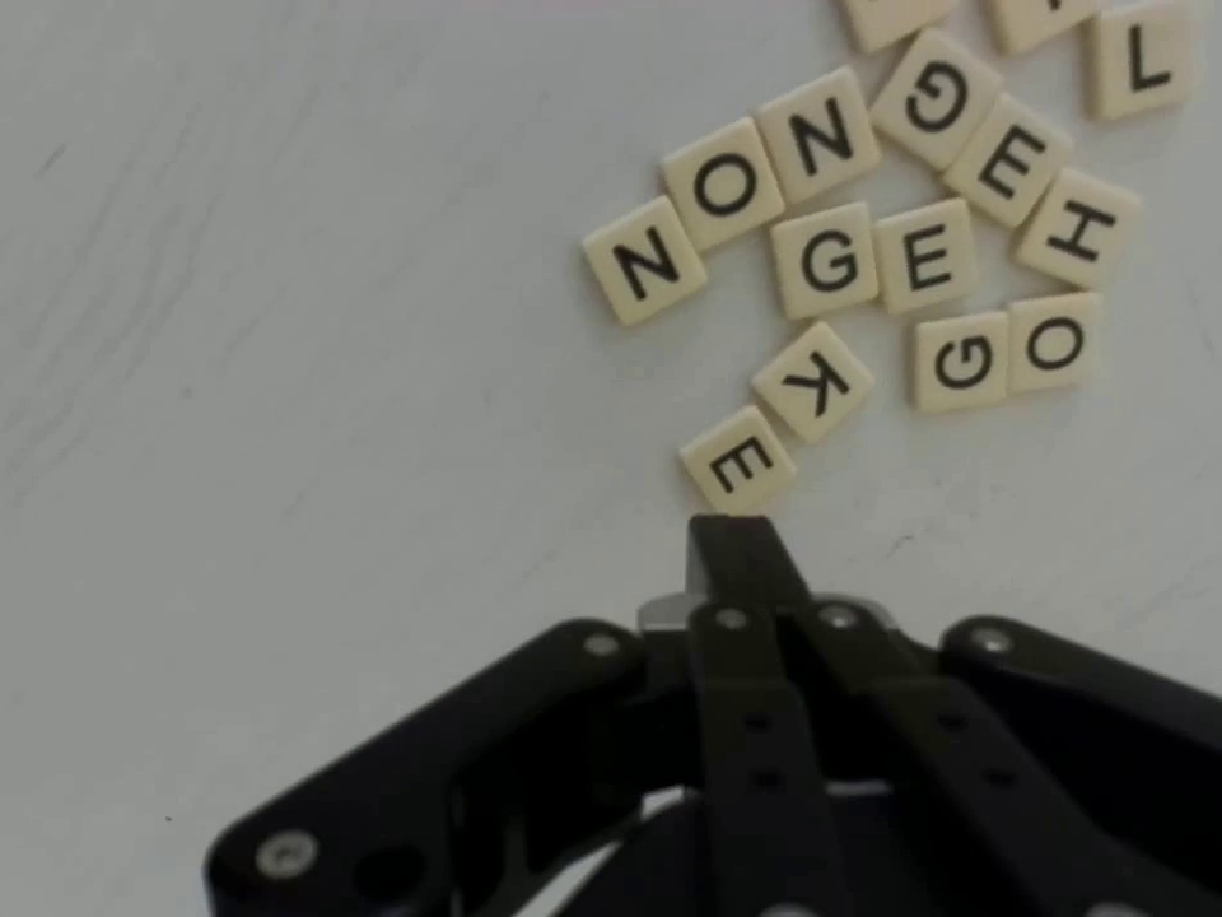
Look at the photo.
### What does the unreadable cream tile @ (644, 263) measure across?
19 mm

